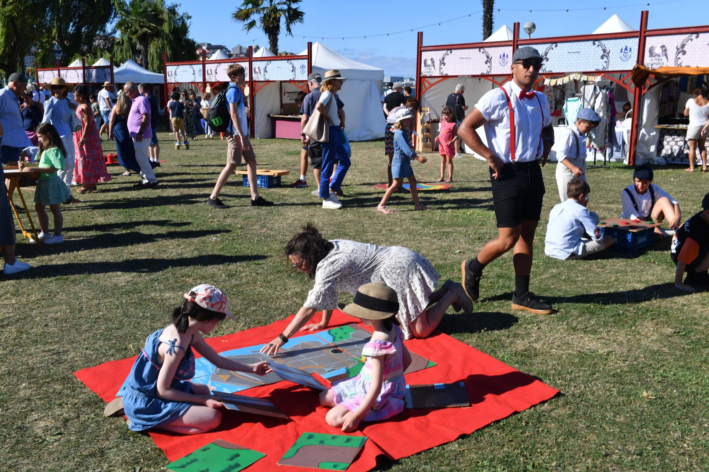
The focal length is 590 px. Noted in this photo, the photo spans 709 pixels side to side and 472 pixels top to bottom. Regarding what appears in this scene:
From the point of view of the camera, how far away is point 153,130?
13930 millimetres

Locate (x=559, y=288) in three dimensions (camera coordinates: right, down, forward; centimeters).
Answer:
(190, 48, 552)

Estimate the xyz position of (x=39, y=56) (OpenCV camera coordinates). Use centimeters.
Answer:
(-2207, -1258, 4162)

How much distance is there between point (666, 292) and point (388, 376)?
3380 mm

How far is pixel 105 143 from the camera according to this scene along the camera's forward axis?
20.7 m

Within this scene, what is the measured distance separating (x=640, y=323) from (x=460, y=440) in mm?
2299

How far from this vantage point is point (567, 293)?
536 cm

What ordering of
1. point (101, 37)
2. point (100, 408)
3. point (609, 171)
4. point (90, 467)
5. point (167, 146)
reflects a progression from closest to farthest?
1. point (90, 467)
2. point (100, 408)
3. point (609, 171)
4. point (167, 146)
5. point (101, 37)

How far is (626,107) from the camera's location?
15953 millimetres

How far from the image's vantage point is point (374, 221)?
8.28 metres

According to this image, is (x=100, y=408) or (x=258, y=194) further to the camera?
(x=258, y=194)

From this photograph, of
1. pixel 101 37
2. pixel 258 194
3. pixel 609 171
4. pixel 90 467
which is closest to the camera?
pixel 90 467

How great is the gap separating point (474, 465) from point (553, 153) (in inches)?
512

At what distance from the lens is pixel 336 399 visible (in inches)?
134

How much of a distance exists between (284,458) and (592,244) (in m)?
4.61

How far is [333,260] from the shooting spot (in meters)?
4.04

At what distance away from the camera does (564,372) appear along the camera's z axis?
387 cm

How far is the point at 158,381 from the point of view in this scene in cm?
315

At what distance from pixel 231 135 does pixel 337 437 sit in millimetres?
6480

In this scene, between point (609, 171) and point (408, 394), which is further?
point (609, 171)

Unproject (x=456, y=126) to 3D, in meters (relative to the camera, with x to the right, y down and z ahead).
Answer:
(2.12, -2.27, 12.34)

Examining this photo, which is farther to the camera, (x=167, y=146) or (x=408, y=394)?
(x=167, y=146)

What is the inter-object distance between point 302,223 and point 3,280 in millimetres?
3635
